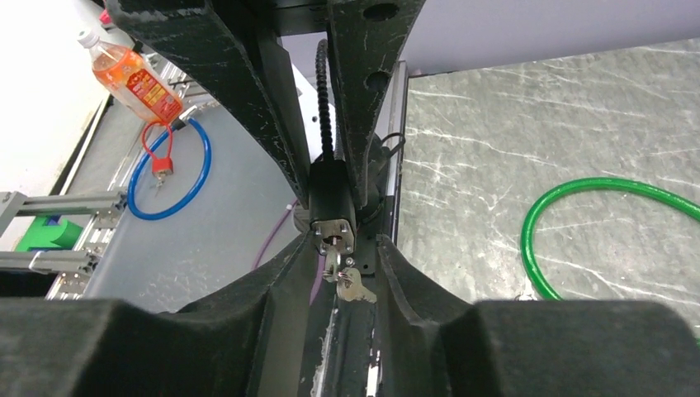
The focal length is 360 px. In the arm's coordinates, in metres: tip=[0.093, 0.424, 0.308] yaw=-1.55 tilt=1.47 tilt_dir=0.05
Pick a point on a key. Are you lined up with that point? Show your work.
Key: at (351, 289)
Where the gripper would land if it went straight down: (342, 241)
Offset right in the picture ≈ -0.003 m
Offset up in the picture ≈ -0.012 m
Picture right, in the arm's axes = (cos(yaw), sin(yaw)) = (cos(-1.55), sin(-1.55)) = (0.021, -1.000)
Picture up, in the arm's axes = (-sin(yaw), cos(yaw)) = (1.000, 0.021)
Move = offset right * picture right + offset up * picture up = -0.003 * (0.021, -1.000) + (-0.012) * (1.000, 0.021) = (-0.012, 0.003) m
New position = tip + move = (0.093, 0.424) + (-0.012, 0.003) = (0.081, 0.427) m
Length of the move = sqrt((-0.012)^2 + 0.003^2) = 0.012 m
Lined up (within 0.02 m)? 0.012 < 0.02, so yes
